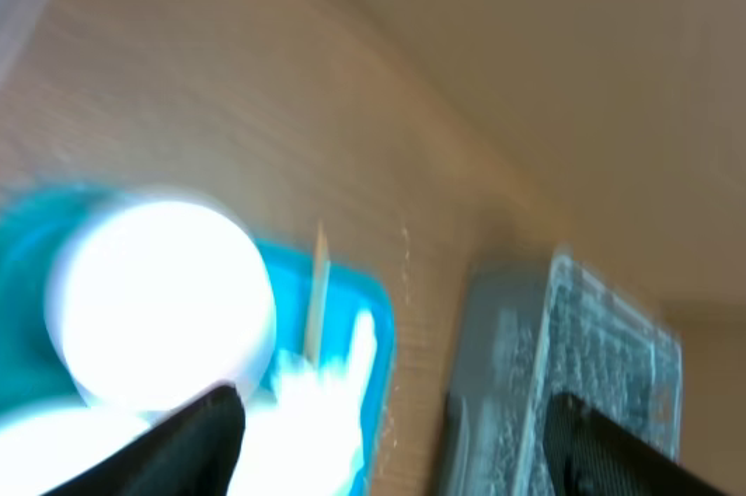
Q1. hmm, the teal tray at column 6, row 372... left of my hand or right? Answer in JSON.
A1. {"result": "left"}

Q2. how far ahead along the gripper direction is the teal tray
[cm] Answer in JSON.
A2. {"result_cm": 11.9}

